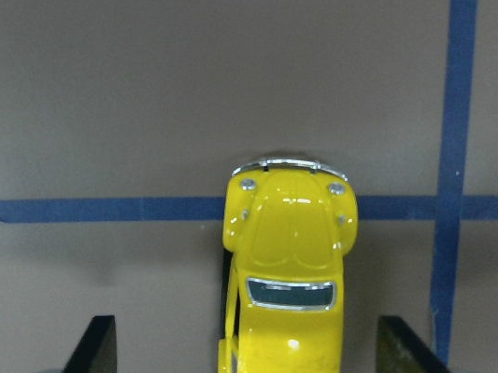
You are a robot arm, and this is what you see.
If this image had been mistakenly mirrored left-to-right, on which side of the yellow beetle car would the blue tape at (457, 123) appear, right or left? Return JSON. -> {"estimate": "left"}
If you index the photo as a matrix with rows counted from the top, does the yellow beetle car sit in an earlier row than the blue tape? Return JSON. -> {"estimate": "no"}
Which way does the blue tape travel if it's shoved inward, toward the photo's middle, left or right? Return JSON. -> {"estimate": "left"}
